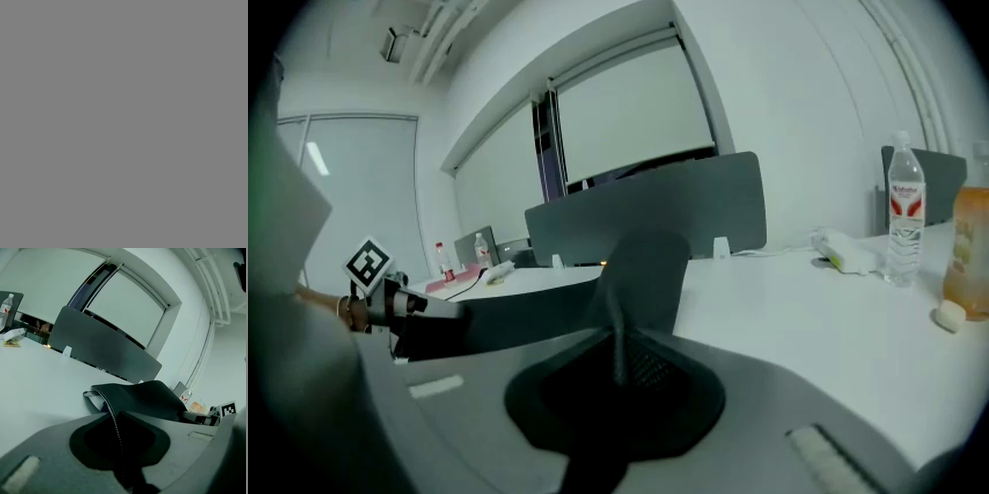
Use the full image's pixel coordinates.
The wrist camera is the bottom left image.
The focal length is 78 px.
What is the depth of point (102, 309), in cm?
52.7
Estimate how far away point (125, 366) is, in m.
0.50
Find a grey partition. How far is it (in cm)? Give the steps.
Position in the image: (103, 350)
Edge pixels: (97, 368), (114, 330)
Apparent span = √((114 - 97)² + (368 - 330)²) = 42 px
Real span ≈ 23.8 cm
Distance = focal length · real span / apparent span = 78 · 23.8 / 42 = 44.2 cm
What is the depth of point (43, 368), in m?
0.20
